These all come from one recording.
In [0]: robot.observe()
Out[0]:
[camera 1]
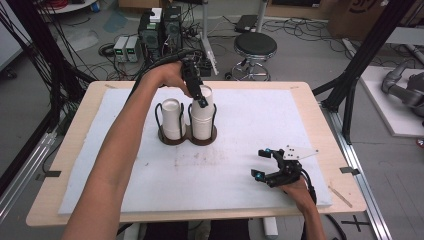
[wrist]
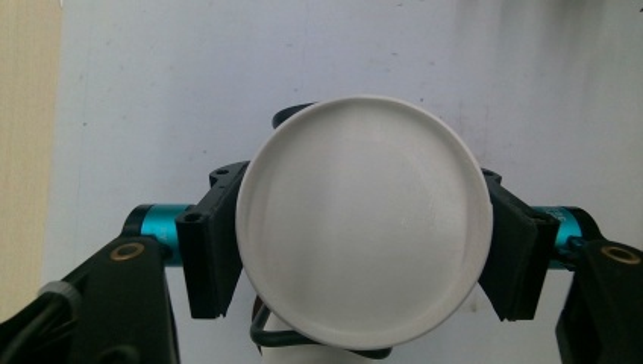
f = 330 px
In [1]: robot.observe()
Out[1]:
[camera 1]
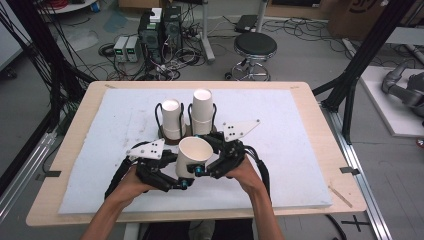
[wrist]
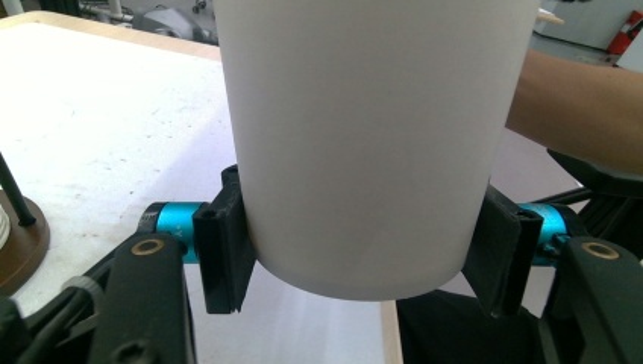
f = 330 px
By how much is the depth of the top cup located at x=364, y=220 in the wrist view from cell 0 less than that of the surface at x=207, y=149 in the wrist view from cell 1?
25.6 cm

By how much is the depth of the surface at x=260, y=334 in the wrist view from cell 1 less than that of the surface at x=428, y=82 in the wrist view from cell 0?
8.1 cm

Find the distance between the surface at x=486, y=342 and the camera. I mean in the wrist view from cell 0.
27.5 cm

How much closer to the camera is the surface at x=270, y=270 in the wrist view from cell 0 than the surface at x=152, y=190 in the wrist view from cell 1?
19.7 cm

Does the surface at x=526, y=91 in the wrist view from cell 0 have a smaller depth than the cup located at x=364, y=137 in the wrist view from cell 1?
No

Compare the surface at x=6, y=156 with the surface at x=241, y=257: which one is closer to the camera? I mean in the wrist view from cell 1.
The surface at x=241, y=257

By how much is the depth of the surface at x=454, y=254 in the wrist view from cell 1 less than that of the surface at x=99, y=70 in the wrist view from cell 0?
19.7 cm

